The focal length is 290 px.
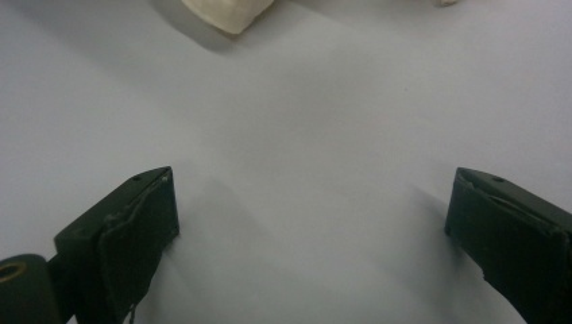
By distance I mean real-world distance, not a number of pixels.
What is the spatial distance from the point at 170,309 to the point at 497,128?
134 mm

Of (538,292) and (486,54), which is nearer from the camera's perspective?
(538,292)

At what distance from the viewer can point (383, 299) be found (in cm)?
8.8

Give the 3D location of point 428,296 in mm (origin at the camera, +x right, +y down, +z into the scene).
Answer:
(43, 41, 89)

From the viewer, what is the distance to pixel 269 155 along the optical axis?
0.110 m

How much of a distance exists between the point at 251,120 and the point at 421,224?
2.87 inches

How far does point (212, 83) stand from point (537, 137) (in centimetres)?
13.2

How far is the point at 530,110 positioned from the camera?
119mm

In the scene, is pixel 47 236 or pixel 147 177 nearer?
pixel 147 177

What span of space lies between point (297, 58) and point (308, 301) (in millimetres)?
99

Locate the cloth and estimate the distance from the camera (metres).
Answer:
(225, 14), 0.132 metres

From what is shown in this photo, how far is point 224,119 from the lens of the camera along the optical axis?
0.118 metres

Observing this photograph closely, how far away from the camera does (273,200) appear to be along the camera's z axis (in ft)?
0.337

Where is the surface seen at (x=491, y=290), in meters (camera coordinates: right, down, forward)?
(0.064, 0.040, 0.090)

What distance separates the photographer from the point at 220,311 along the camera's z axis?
8.7cm

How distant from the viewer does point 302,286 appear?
90mm

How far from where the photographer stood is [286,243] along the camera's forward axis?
0.315 feet

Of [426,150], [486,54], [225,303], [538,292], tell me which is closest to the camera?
[538,292]
